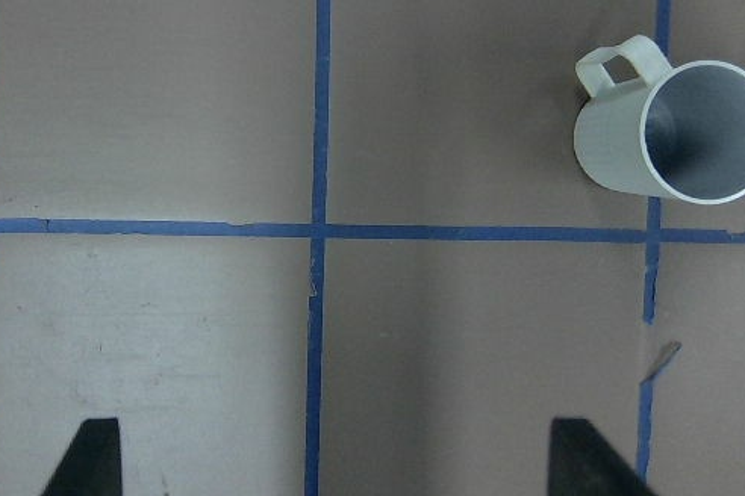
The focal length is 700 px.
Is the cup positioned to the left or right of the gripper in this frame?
right
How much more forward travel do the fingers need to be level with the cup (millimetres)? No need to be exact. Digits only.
351
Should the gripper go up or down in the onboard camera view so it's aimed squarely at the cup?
up
